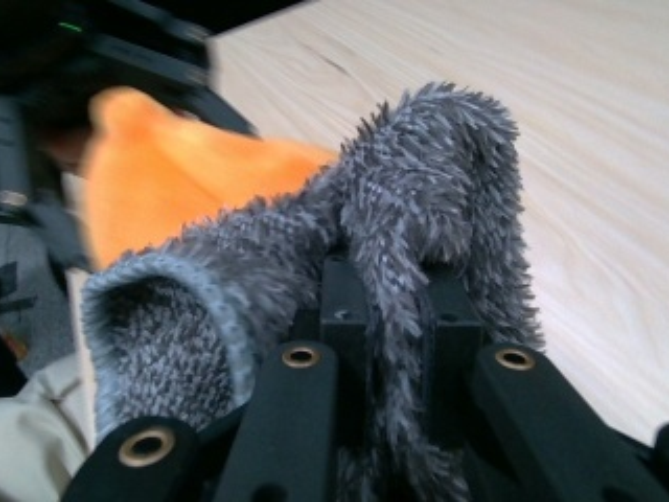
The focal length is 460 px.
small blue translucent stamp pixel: No small blue translucent stamp visible
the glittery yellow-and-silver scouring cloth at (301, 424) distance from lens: Glittery yellow-and-silver scouring cloth not found
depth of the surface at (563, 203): 26 centimetres
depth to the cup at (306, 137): Not visible
